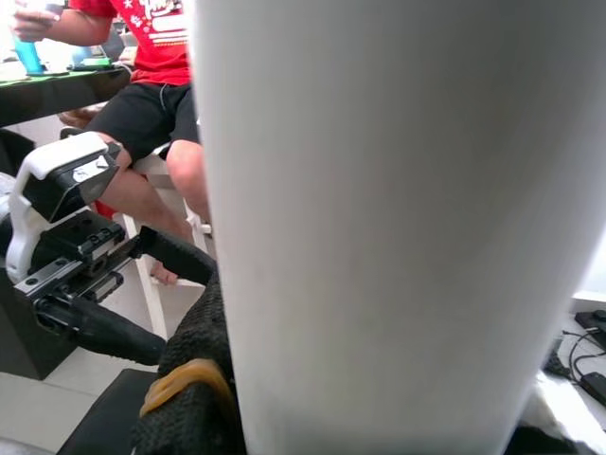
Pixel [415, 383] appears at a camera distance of 5.4cm.
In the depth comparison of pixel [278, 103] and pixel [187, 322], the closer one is pixel [278, 103].
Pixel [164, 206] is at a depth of 101.3cm.
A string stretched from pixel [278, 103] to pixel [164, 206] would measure 104.0cm.
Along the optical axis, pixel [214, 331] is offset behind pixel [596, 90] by 3.0cm.
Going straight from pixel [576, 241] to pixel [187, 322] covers 6.2cm.
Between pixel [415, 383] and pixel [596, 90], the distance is 4.1cm.
